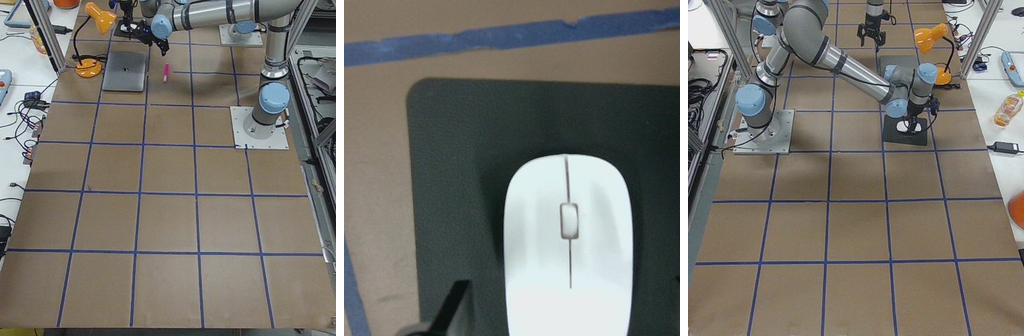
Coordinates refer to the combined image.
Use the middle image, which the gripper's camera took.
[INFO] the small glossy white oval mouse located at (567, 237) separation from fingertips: 1 inch
